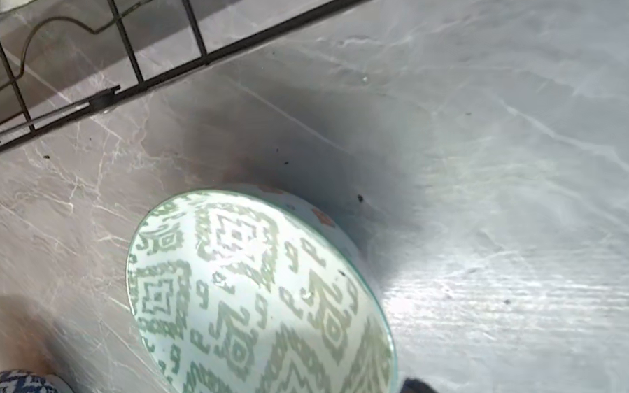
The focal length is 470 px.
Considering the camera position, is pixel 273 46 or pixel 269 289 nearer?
pixel 273 46

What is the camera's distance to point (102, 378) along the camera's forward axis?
1.132 feet

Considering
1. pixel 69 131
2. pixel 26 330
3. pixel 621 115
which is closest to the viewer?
pixel 621 115

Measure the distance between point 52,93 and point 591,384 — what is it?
0.290m

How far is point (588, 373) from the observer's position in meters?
0.234

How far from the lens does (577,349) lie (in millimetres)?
231

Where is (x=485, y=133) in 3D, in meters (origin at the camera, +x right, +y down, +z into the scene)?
(0.060, -0.024, 0.207)

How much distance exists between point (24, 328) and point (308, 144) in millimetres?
300

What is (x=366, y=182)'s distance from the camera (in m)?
0.228

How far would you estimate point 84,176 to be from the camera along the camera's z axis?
27.6cm

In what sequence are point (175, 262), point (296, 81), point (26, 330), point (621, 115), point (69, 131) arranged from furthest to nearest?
point (26, 330)
point (69, 131)
point (175, 262)
point (296, 81)
point (621, 115)

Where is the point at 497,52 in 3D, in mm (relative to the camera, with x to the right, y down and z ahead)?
(62, -50, 194)

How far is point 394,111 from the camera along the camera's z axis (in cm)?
21.1

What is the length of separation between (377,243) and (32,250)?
25.0 centimetres

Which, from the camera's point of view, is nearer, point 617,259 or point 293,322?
point 617,259

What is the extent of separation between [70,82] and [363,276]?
195mm

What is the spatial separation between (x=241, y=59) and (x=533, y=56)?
4.35 inches

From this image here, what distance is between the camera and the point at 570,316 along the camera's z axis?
0.227 metres

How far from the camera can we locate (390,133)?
21.6cm

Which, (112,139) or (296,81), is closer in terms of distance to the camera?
(296,81)

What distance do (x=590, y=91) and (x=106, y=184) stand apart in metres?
0.232

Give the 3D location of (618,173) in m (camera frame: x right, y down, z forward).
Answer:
(0.097, -0.010, 0.201)

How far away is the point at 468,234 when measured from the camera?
0.736ft
